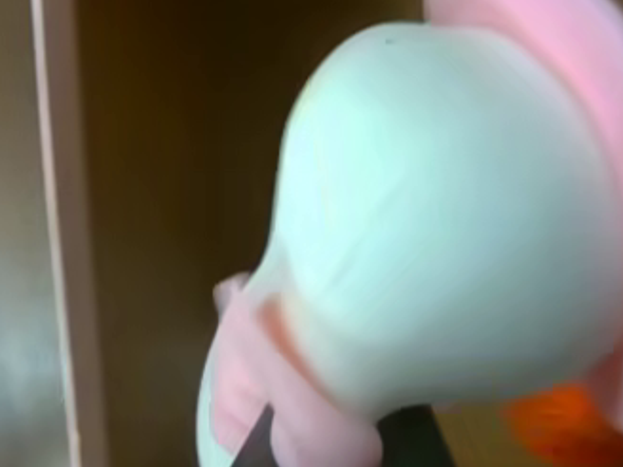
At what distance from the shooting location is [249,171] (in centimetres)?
23.3

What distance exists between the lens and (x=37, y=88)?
0.845 feet

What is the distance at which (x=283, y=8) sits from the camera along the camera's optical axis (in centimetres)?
21.6

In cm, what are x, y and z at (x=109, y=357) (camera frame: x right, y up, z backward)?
(-5.8, -3.6, -17.7)

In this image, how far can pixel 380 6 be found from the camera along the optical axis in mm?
210

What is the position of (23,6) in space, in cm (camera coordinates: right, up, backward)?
(-11.8, 9.3, -24.7)

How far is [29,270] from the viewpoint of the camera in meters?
0.277

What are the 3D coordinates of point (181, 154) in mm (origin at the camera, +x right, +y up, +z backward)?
(-44, 27, -207)

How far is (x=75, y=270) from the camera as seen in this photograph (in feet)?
0.543

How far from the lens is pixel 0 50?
0.832 ft

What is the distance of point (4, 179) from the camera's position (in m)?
0.268

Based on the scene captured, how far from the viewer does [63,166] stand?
0.160 metres
